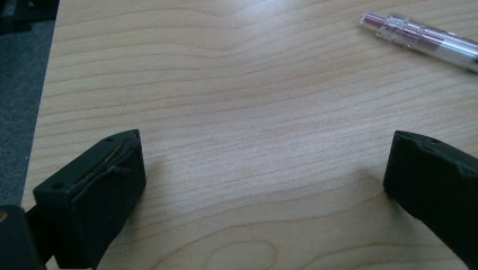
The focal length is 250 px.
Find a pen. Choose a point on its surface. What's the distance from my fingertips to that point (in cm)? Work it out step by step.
Where the fingertips would meet: at (260, 139), depth ≈ 11.2 cm
Pen: at (423, 38), depth ≈ 11.6 cm
Ahead = object depth − fingertip depth = 11.6 − 11.2 = 0.4 cm
Right of the fingertips ≈ 7.8 cm
Down from the fingertips ≈ -4.8 cm
Straight-line distance = √(ahead² + right² + down²) = √(0.4² + 7.8² + (-4.8)²) = 9.2 cm
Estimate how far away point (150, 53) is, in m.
0.12
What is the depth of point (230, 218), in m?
0.09
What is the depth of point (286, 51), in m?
0.12
